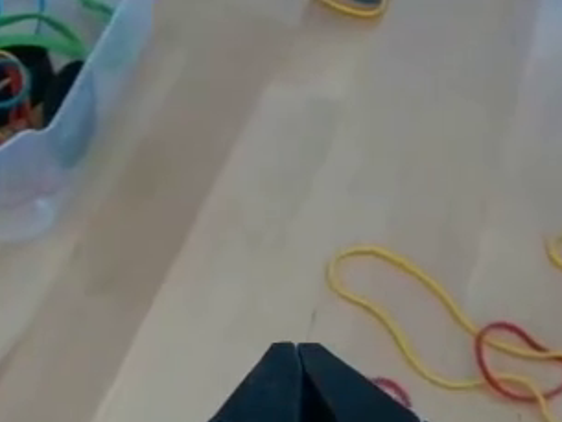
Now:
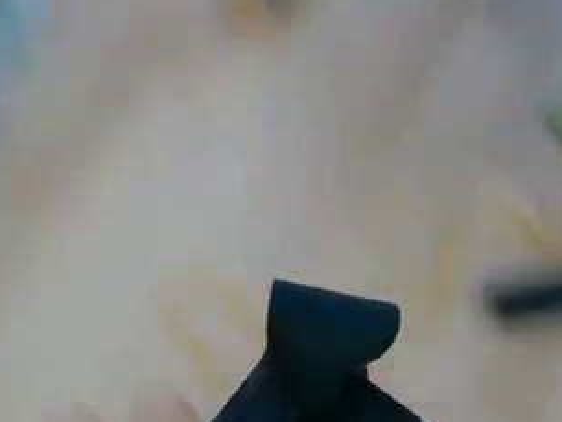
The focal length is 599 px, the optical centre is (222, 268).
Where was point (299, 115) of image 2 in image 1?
[414, 95]
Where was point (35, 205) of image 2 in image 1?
[176, 207]
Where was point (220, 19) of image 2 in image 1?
[313, 25]
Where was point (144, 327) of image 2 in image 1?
[320, 310]
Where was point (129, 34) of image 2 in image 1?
[231, 46]
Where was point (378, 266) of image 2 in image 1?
[538, 219]
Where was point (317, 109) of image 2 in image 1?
[430, 89]
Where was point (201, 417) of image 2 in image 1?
[408, 394]
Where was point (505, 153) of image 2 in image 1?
out of view
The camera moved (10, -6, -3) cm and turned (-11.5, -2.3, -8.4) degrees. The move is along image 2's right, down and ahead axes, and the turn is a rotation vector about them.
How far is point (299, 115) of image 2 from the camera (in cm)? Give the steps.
Match in image 1: (414, 95)
Lens distortion: small
With the camera's turn undone = (414, 95) rotated by (11.5, 2.3, 8.4) degrees = (492, -13)
Shift in x = 492 − 299 = 193 px
Pixels from centre = 492 − 222 = 270 px
Depth = (focal length × move right − pixels from centre × move ahead) / shift = (599 × 10 − 270 × (-3)) / 193 = (5990 − (-810)) / 193 = 6800 / 193 = 35.2 cm
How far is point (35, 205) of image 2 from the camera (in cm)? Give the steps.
Match in image 1: (176, 207)
Lens distortion: small
With the camera's turn undone = (176, 207) rotated by (11.5, 2.3, 8.4) degrees = (218, 77)
Shift in x = 218 − 35 = 183 px
Pixels from centre = 218 − 222 = -4 px
Depth = (focal length × move right − pixels from centre × move ahead) / shift = (599 × 10 − (-4) × (-3)) / 183 = (5990 − 12) / 183 = 5978 / 183 = 32.7 cm
